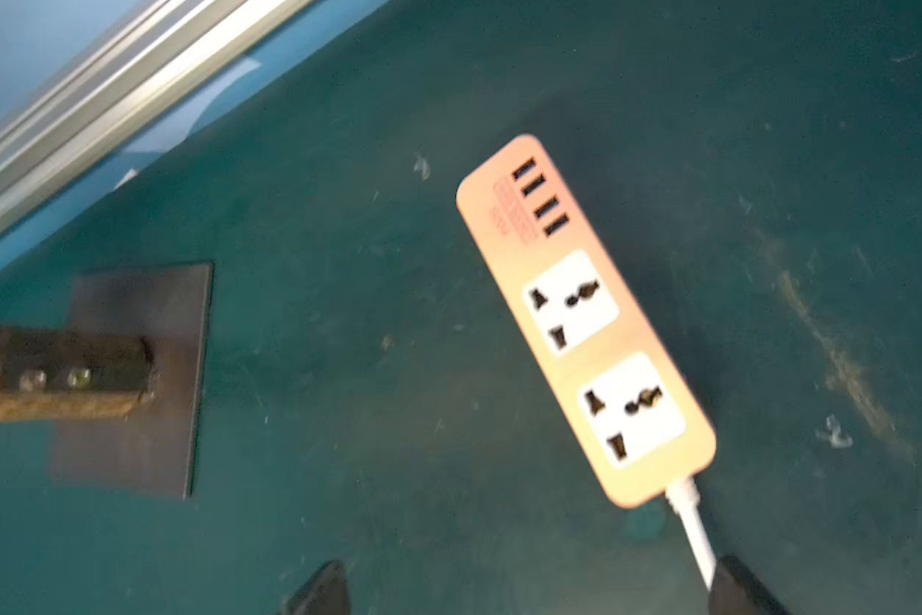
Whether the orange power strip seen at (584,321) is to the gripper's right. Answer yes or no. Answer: yes
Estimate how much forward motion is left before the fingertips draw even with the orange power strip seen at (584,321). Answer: The orange power strip seen at (584,321) lies ahead of the gripper tips, along the gripper axis, by 13.1 centimeters.
